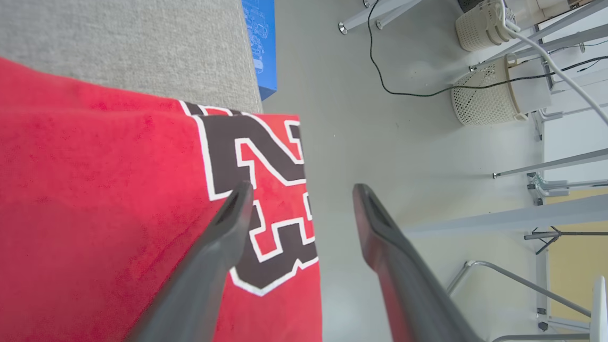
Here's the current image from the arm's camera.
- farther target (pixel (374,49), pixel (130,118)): Pixel (374,49)
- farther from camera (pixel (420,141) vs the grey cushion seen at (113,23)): Pixel (420,141)
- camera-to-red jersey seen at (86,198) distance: 106 millimeters
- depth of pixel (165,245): 126 millimeters
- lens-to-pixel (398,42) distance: 1161 millimeters
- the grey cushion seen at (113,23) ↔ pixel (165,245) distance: 115 millimeters
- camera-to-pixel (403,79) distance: 1199 millimeters
